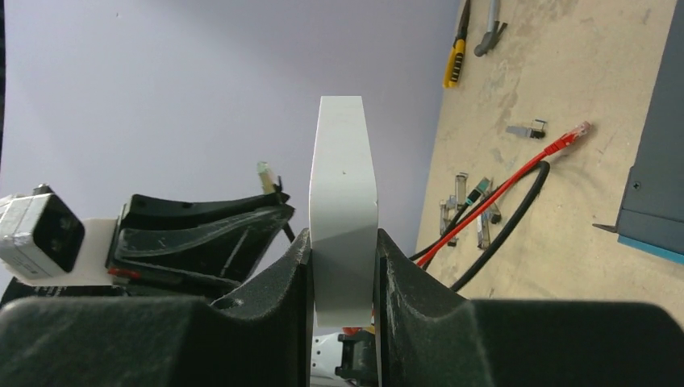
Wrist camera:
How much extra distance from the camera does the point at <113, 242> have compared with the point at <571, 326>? about 0.218 m
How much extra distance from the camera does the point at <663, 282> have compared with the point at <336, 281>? about 0.094 m
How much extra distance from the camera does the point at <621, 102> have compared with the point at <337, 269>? about 0.148 m
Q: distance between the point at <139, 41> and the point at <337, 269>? about 0.821 m
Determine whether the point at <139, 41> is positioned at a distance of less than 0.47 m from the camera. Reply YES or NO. NO
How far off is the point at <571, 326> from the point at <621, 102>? about 0.317 m
